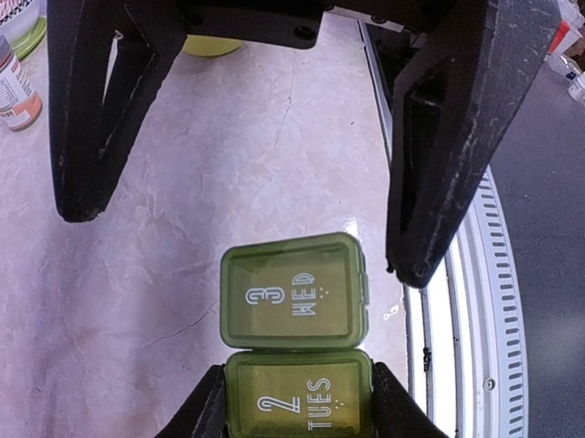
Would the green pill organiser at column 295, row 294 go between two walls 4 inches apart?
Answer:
Yep
